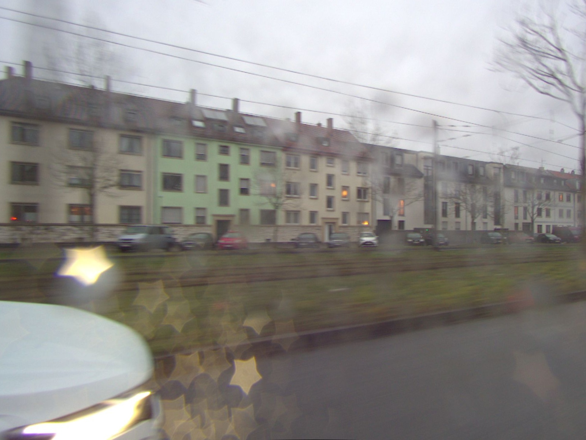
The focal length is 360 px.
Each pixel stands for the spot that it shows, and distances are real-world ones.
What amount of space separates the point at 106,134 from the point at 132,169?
3531mm

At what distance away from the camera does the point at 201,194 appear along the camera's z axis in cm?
3694

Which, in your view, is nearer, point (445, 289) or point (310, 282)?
point (445, 289)

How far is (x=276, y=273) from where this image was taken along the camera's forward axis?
32.4 ft

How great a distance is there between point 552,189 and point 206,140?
65.9 meters

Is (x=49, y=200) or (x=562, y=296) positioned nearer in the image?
(x=562, y=296)

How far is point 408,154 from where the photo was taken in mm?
51838

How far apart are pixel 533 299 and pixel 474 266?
472 centimetres

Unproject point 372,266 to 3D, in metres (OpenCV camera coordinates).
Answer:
(2.62, 1.45, 11.72)

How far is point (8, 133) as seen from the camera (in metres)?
30.3

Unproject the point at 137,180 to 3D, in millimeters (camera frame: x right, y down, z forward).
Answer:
(-14527, -3550, 34816)

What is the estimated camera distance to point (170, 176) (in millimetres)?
40576

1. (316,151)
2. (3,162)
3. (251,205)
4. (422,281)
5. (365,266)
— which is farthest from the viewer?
(316,151)

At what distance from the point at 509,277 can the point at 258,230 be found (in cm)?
3263

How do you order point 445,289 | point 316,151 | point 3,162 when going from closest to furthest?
point 445,289 < point 3,162 < point 316,151

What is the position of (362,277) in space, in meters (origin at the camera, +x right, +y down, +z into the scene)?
(1.77, 1.42, 9.12)

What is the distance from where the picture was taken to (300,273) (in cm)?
997

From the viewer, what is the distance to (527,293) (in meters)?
6.94

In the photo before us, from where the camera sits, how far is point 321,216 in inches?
1697

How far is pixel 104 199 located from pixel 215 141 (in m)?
11.5

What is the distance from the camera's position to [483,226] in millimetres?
57401

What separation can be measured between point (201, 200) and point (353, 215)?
738 inches

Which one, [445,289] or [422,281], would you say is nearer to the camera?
[445,289]
